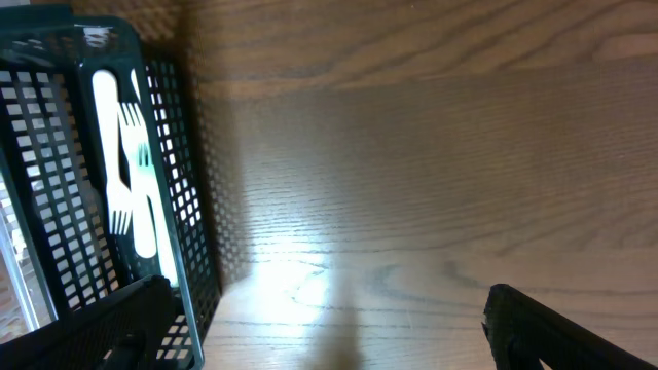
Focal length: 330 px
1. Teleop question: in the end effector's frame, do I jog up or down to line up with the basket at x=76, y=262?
It's down.
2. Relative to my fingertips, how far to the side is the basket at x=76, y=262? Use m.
About 0.23 m left.
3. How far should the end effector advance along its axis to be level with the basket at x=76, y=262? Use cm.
17 cm in the pointing direction.
